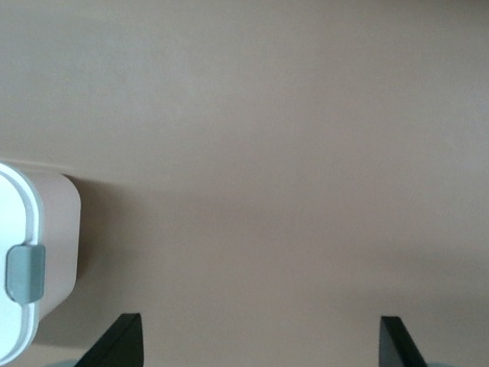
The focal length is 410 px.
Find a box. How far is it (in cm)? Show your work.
Position in the image: (17, 219)
Opposite edges: (18, 170), (18, 355)
Apparent size = 355 − 170 = 185 px
True size ≈ 21.0 cm
Depth = focal length × true size ÷ apparent size = 410 × 21.0 ÷ 185 = 46.5 cm
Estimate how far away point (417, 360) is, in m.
0.117
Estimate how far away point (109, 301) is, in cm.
60.0
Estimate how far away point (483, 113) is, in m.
0.569
